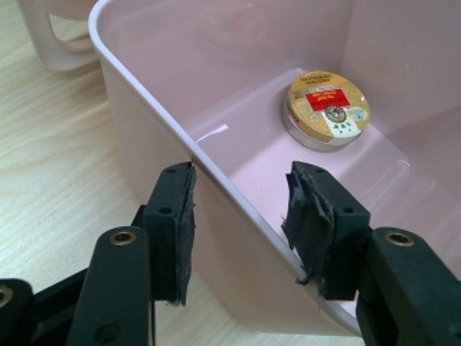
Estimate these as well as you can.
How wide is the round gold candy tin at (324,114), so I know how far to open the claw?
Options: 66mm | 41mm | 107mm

66mm

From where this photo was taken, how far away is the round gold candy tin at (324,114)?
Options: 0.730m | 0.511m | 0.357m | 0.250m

0.250m

